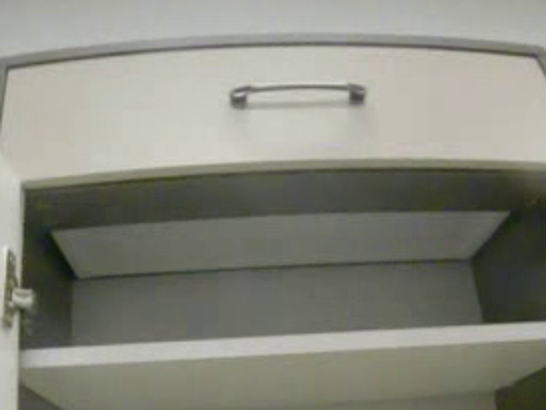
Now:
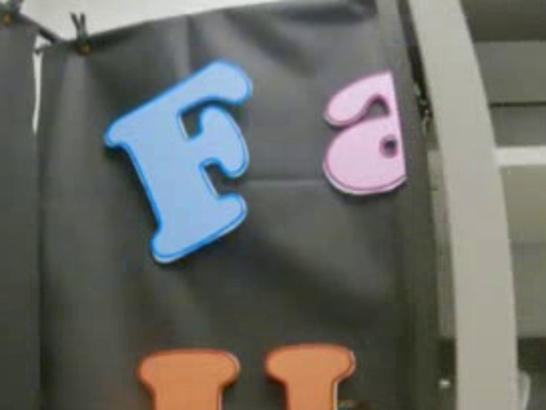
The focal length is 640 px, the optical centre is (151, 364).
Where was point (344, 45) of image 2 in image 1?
hidden
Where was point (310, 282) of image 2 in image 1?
out of view
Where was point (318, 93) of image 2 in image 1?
hidden
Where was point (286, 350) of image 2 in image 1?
out of view
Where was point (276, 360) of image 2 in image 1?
out of view
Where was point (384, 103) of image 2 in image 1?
hidden
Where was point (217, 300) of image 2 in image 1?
out of view
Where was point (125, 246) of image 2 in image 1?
out of view
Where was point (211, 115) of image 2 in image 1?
out of view
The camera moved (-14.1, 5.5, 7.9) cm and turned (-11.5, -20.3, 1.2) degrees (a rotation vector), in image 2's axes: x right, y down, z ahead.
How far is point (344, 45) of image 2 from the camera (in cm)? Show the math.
Same point in image 1: hidden, so can't triangulate
Depth by eye ≈ 85.3 cm
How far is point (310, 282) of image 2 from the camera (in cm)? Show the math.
Same point in image 1: out of view, so can't triangulate
Depth by eye ≈ 89.4 cm
